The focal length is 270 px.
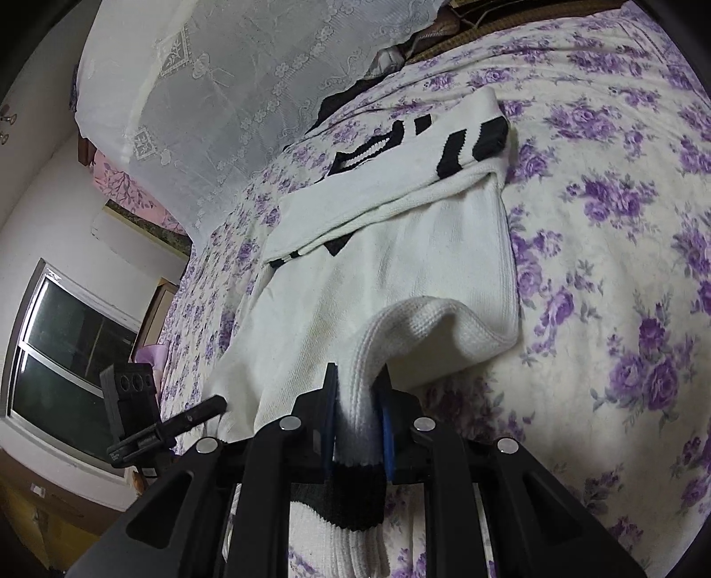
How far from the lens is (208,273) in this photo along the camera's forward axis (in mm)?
753

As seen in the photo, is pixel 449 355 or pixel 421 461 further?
pixel 449 355

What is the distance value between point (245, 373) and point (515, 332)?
26.4 cm

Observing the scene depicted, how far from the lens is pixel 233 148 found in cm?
77.5

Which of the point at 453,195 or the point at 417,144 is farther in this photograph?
the point at 417,144

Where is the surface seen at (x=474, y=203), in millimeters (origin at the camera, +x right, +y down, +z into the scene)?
(87, -74, 182)

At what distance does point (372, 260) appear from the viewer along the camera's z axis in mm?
228

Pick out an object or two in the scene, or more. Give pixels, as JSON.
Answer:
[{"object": "bed", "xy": [622, 222]}]

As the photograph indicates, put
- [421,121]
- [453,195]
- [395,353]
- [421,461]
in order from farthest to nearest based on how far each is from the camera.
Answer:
1. [421,121]
2. [453,195]
3. [395,353]
4. [421,461]

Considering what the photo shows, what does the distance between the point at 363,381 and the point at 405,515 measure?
8.9 centimetres

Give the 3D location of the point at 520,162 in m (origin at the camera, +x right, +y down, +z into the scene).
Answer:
(0.128, -0.111, 0.168)

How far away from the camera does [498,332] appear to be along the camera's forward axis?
0.133m

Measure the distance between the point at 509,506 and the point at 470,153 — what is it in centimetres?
23.1

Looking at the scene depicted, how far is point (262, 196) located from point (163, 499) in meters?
0.713

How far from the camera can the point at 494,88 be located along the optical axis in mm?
219

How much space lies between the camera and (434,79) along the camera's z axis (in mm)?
303

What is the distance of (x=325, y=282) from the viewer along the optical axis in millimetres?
258

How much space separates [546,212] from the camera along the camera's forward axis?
0.139 metres
